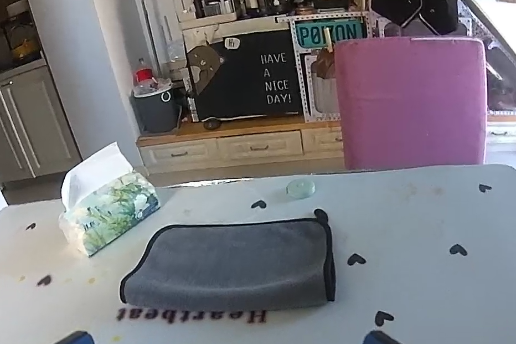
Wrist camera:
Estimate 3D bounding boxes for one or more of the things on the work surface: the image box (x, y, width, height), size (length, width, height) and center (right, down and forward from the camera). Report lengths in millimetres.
- gray towel: [120, 210, 216, 101], [291, 178, 37], [-38, 127, 589] mm

